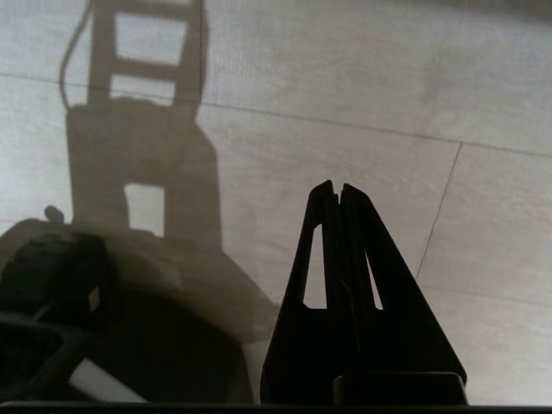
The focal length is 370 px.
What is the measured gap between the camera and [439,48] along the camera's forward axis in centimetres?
35.1

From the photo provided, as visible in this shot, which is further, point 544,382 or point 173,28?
point 544,382

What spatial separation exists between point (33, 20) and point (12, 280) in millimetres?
272

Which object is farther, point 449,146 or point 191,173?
point 191,173

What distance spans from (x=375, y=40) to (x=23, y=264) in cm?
44.2

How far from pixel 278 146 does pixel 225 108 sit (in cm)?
7.2

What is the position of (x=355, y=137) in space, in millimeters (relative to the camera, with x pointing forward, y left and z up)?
(405, -89, 78)

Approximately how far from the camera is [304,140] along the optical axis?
417mm

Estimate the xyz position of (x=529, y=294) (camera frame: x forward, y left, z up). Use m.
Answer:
(0.460, -0.338, -0.117)

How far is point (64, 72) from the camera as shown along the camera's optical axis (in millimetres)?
426

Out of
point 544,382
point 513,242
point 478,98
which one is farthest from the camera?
point 544,382

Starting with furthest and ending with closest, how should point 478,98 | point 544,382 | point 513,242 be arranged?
point 544,382 → point 513,242 → point 478,98

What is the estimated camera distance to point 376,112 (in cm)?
38.9

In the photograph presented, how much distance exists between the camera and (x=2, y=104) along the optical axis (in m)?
0.456

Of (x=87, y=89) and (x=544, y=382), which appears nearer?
(x=87, y=89)

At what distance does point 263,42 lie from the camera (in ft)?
1.237

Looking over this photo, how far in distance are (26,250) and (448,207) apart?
0.490 m

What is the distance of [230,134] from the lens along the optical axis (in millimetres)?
428

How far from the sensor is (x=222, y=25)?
0.376 m

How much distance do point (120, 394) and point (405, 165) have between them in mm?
361

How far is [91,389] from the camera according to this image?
31.9cm

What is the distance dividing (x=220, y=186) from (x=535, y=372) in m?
0.536

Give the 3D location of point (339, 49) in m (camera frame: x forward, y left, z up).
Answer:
(0.368, -0.064, 0.159)
